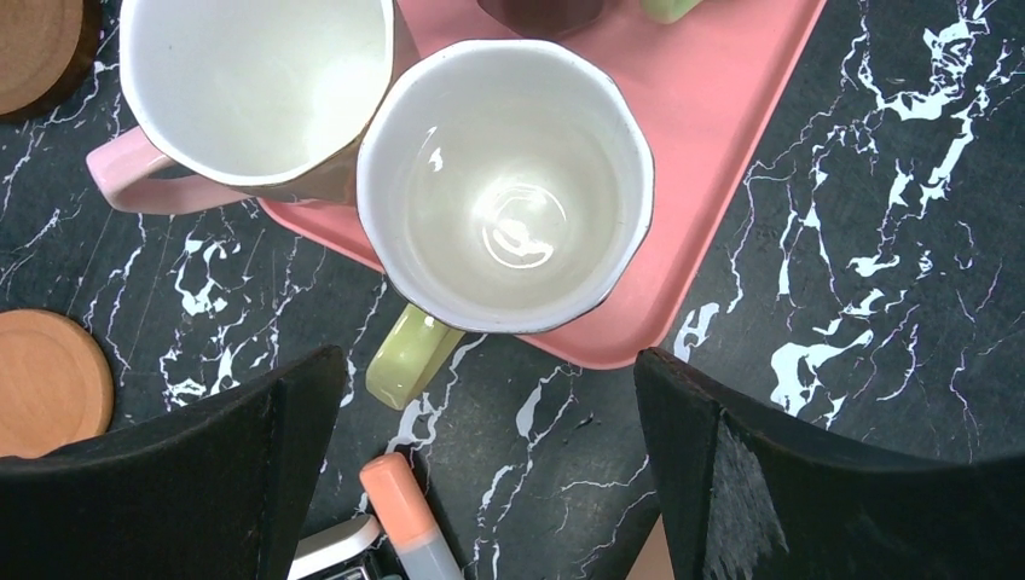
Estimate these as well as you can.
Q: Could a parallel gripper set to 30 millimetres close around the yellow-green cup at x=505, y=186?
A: No.
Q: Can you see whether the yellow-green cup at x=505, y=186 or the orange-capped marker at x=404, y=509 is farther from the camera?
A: The orange-capped marker.
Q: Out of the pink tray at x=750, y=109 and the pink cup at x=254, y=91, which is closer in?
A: The pink cup.
